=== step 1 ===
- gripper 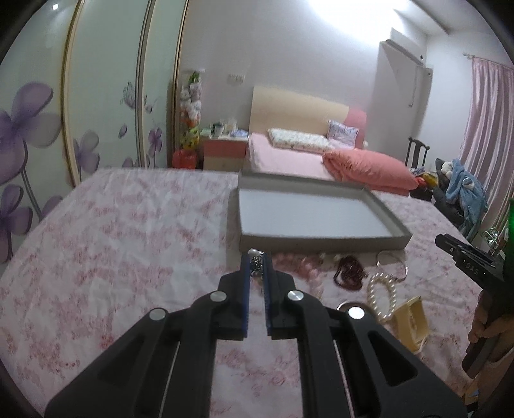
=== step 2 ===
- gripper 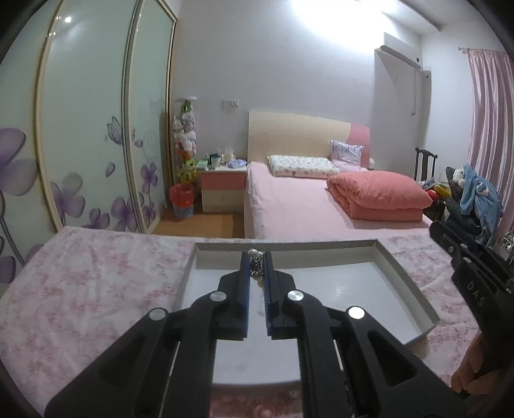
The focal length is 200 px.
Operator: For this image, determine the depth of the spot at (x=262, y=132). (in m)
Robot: Its depth is about 1.946 m.
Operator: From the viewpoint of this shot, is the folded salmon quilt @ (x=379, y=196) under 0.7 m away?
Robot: Nope
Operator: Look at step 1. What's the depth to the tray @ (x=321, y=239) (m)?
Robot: The camera is 0.258 m from the tray @ (x=321, y=239).
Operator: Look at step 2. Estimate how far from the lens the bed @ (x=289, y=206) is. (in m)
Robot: I'd estimate 1.222 m.
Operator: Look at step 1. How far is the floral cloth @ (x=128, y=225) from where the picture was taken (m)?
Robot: 0.268 m from the camera.
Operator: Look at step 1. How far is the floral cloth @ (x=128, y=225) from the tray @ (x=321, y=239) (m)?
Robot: Around 0.295 m.
